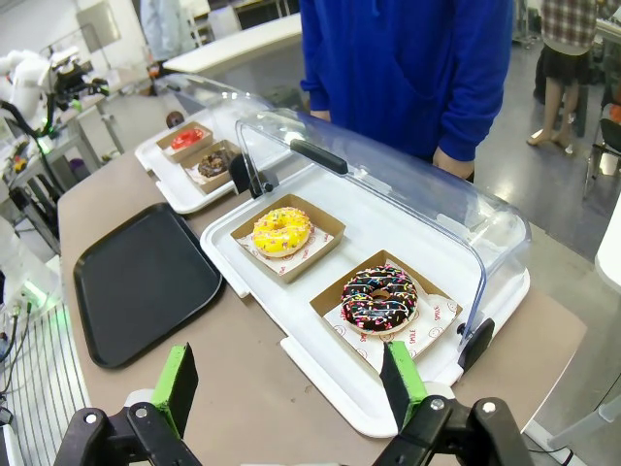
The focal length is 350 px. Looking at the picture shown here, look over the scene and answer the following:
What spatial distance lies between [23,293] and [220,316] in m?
0.678

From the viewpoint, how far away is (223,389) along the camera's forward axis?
16.23 inches

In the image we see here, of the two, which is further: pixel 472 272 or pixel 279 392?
pixel 472 272

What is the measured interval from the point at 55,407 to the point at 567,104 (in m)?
2.667

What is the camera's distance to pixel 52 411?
1.775ft

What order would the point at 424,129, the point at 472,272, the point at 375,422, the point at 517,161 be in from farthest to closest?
the point at 517,161
the point at 424,129
the point at 472,272
the point at 375,422

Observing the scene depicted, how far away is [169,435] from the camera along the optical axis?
0.076m

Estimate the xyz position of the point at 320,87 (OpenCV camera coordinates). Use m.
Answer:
(0.021, -0.332, 0.717)

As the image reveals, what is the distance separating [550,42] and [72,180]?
123.92 inches

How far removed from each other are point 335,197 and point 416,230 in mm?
166

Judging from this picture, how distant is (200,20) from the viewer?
3.169 metres

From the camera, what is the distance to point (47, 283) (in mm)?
768

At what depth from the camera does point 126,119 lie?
321.5cm

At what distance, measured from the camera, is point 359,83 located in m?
0.597

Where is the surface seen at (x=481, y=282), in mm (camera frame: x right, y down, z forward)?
(145, 36, 272)

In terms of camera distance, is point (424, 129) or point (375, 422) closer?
point (375, 422)

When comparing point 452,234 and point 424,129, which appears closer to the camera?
point 452,234

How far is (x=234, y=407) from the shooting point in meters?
0.394

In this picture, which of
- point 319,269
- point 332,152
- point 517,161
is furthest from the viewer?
point 517,161

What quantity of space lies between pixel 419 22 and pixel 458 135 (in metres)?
0.202

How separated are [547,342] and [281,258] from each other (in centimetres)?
40.0

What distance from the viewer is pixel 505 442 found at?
0.225 feet

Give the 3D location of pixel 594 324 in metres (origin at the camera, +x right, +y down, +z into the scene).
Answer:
(1.105, 0.330, 1.020)
